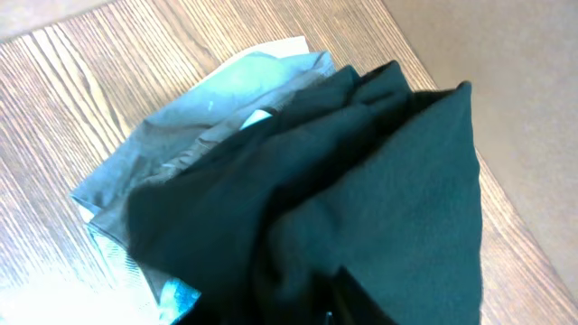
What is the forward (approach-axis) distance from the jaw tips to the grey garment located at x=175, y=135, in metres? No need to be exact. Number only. 0.17
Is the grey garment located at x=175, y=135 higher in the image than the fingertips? yes
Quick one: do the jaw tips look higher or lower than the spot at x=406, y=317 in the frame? higher
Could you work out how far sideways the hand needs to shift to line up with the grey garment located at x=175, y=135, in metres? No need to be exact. 0.10 to the left
